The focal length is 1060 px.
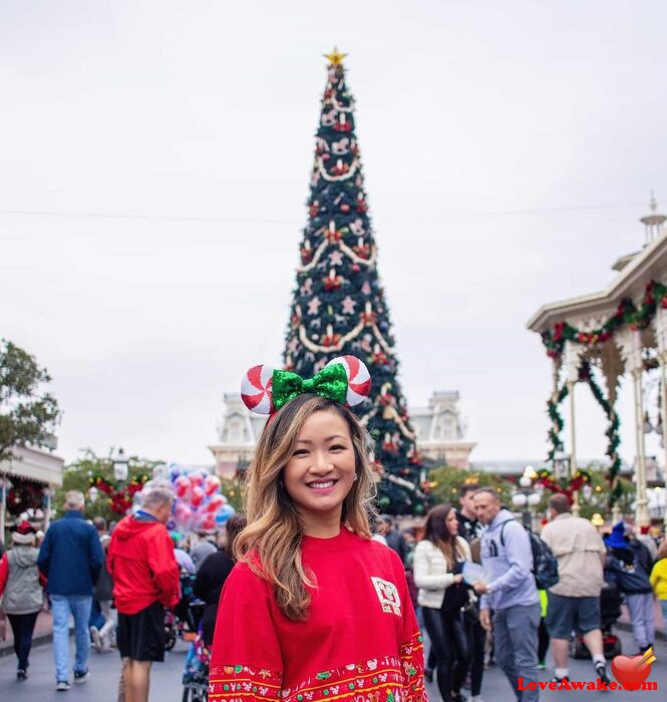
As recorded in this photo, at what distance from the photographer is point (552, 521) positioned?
11.6m

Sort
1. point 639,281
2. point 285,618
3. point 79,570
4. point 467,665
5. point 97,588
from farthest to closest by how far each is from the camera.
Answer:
point 639,281 > point 97,588 > point 79,570 > point 467,665 > point 285,618

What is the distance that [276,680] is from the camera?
9.84 ft

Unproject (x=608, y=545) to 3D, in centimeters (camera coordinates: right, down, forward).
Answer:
(347, 245, 1340)

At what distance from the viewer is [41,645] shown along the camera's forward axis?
15391mm

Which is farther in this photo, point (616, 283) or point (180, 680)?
point (616, 283)

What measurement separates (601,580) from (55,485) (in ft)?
106

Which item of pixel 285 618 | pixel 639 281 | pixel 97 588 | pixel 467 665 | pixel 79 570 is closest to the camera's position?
pixel 285 618

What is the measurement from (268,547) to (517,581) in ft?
18.0

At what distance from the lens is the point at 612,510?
78.9 feet

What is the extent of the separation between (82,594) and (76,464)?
205 feet

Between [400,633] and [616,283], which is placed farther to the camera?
[616,283]

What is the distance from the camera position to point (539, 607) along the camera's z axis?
8422mm

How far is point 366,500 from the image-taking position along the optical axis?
141 inches

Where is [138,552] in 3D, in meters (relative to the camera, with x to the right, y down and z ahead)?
(-1.50, 1.55, 8.16)

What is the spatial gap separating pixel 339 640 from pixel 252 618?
0.26 meters

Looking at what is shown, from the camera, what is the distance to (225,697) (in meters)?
2.97

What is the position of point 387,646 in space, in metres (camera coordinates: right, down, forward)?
(0.16, 0.88, 3.18)

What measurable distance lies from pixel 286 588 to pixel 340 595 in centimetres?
20

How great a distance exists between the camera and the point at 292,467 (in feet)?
10.8

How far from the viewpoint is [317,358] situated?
96.6ft

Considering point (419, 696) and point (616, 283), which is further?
point (616, 283)

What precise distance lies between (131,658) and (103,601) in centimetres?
693
